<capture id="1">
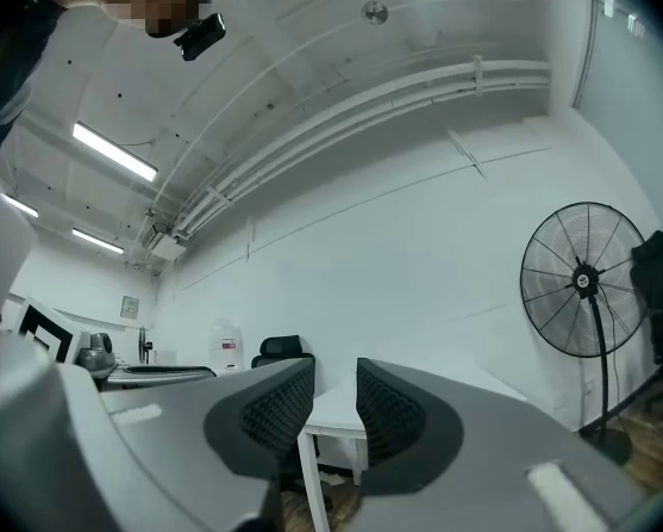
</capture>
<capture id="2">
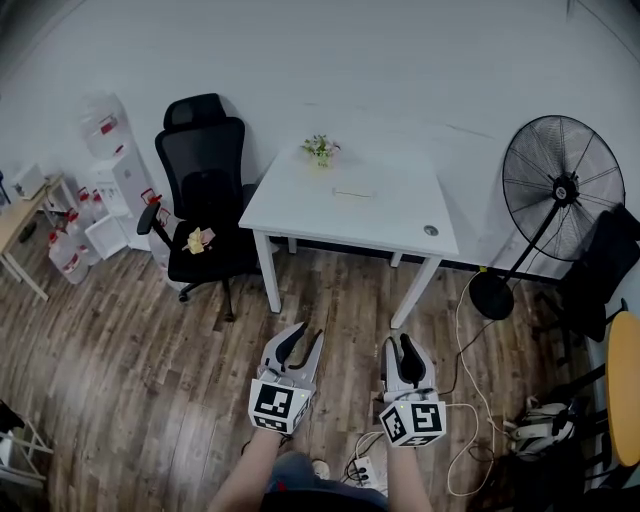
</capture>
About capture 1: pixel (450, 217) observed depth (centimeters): 111
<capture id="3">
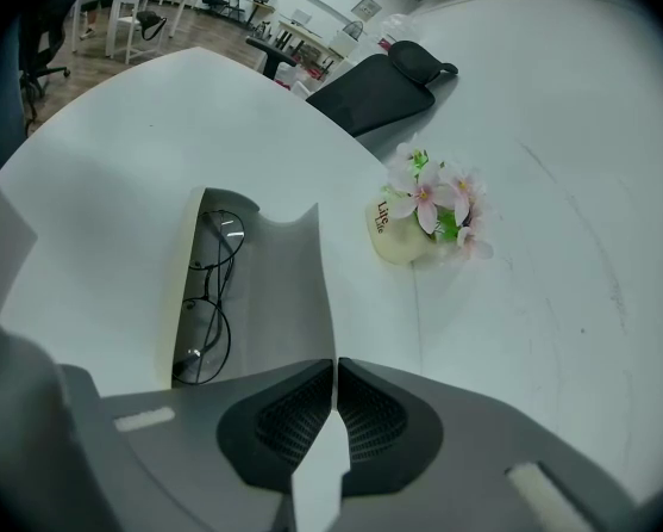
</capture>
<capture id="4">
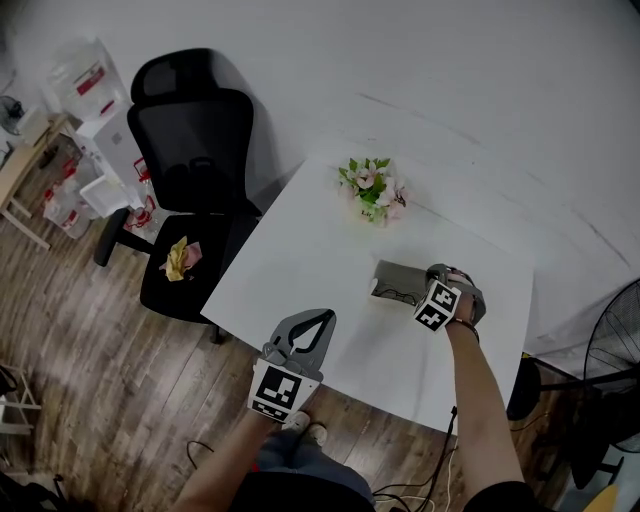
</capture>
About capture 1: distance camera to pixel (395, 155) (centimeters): 151
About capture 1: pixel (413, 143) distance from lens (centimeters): 146
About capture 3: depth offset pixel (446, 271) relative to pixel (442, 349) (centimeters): 4
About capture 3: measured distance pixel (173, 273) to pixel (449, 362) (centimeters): 34
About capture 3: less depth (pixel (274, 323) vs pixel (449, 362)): pixel (274, 323)
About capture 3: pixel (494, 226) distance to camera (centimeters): 24
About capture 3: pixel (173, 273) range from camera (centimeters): 9
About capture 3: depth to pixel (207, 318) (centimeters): 10
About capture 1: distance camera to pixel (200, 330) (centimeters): 212
